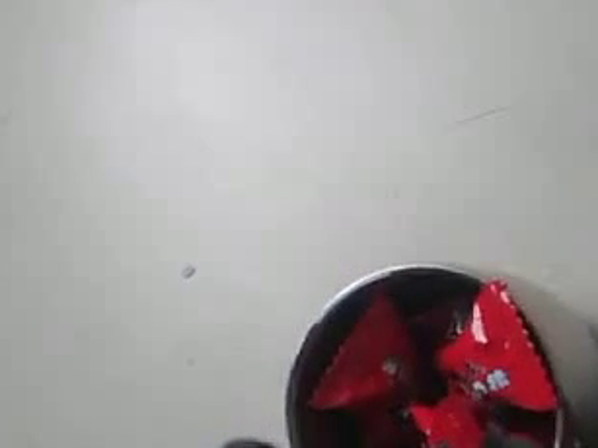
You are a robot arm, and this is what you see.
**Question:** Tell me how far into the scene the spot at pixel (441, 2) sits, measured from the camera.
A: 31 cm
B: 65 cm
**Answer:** A

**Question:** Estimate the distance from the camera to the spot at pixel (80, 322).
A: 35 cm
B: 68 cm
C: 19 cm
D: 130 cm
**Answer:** A

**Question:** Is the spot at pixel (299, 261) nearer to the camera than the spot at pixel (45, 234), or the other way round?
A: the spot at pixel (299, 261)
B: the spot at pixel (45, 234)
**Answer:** A

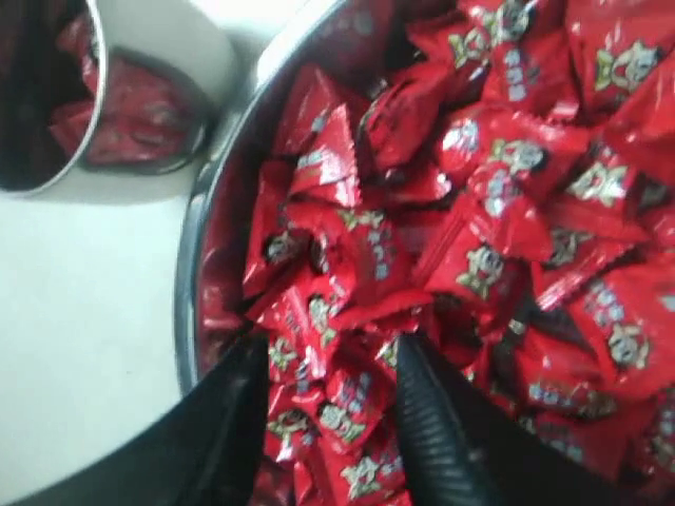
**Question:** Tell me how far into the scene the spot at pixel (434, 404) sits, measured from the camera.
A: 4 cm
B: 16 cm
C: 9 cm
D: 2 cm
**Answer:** C

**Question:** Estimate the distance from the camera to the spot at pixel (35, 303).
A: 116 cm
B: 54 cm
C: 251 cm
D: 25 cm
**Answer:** D

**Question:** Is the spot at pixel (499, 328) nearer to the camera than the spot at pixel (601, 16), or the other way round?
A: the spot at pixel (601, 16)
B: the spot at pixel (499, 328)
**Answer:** A

